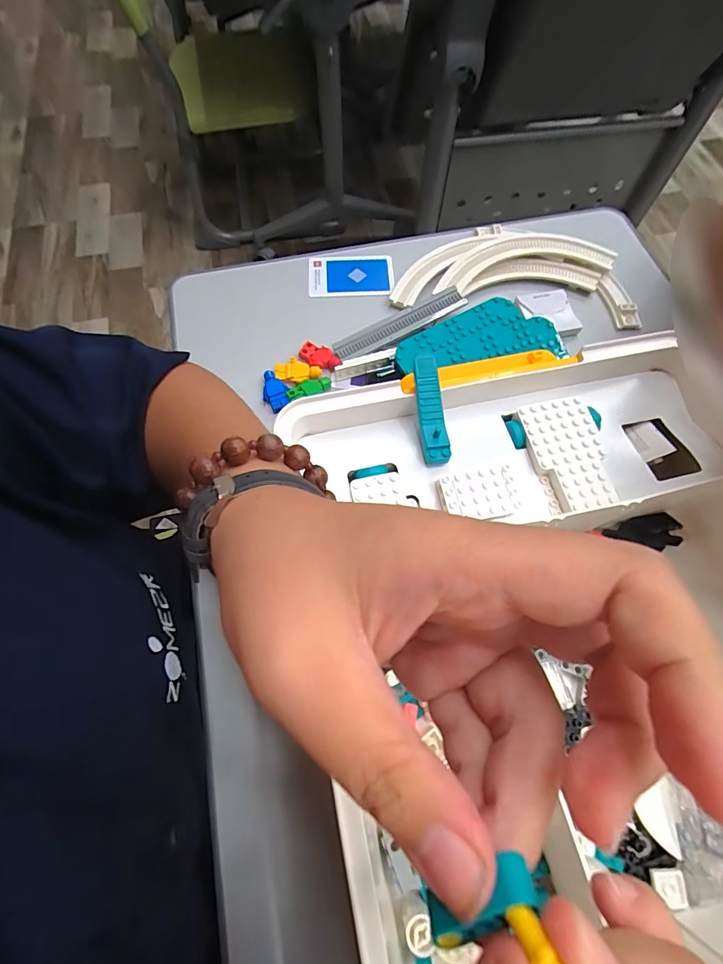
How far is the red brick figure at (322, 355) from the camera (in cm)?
37.5
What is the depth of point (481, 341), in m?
0.362
